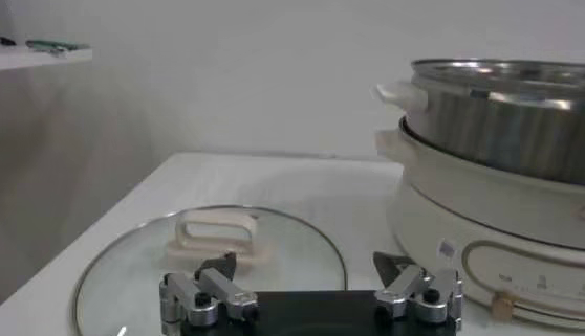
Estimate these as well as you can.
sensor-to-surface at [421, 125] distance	14 inches
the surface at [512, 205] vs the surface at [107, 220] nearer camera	The surface at [512, 205]
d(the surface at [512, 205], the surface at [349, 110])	17 inches
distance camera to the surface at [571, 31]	24 inches
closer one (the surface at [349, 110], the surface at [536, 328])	The surface at [536, 328]
